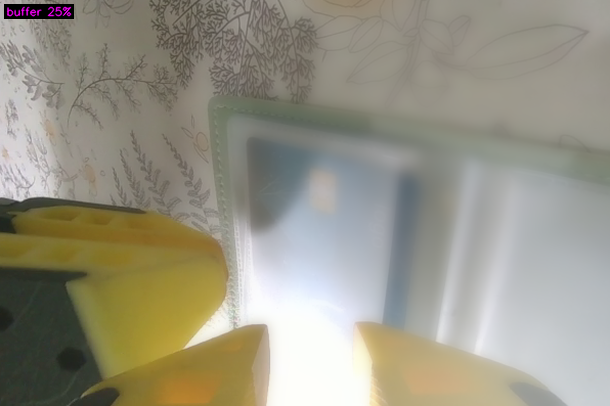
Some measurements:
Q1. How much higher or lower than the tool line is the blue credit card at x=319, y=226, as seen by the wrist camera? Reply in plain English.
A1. Aligning the fingers with the blue credit card at x=319, y=226, as seen in the wrist camera, takes a vertical move of 1.3 centimetres up.

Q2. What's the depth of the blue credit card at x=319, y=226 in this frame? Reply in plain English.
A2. The scene depth at the blue credit card at x=319, y=226 is 11.6 centimetres.

